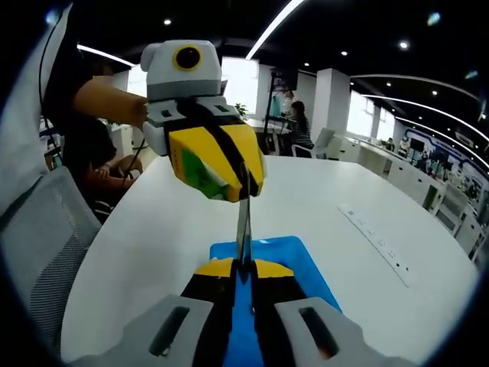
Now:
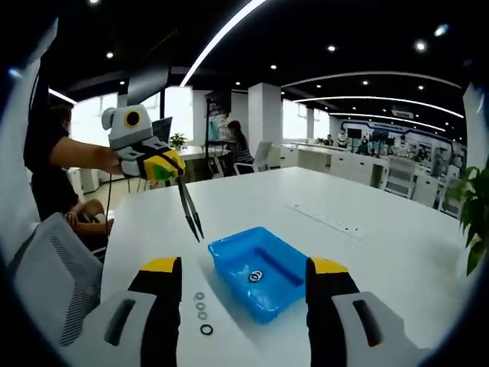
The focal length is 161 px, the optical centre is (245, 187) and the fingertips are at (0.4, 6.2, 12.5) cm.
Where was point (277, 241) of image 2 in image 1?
[313, 269]
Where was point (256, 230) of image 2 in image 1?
[290, 240]
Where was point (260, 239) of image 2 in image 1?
[291, 254]
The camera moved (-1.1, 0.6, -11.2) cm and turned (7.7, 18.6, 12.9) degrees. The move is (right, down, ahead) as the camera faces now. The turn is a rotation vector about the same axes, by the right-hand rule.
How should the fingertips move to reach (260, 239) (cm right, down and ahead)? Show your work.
Match in image 1: (291, 254)
Lens distortion: small
Corrected for the turn = (291, 254) rotated by (-7.7, -18.6, -12.9) degrees = (255, 270)
Parallax in y = 270 - 239 = 31 px
Pixels from centre = 270 - 187 = 83 px
Depth = (focal length * move down - pixels from centre * move ahead) / parallax = (161 * 0.6 - 83 * (-11.2)) / 31 = (96.6 - (-929.6)) / 31 = 1026.2 / 31 = 33.1 cm
Right of the camera ≈ 3.1 cm
Down from the camera ≈ 11.2 cm
From the fingertips = (right, down, depth) - fingertips = (3.1, 11.2, 33.1) - (0.4, 6.2, 12.5) = (2.7, 5.0, 20.6) cm
Is that point where the fingertips would close? no
